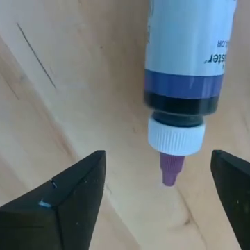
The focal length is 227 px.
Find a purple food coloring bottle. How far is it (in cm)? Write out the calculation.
Position in the image: (187, 62)
Endpoints: (144, 86), (219, 95)
Span in pixels = sqrt((219 - 144)^2 + (95 - 86)^2) = 76 px
Actual span ≈ 3.2 cm
Depth = focal length * actual span / span in pixels = 227 * 3.2 / 76 = 9.6 cm
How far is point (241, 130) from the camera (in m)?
0.13
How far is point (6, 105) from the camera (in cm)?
13.3
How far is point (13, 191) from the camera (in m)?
0.15
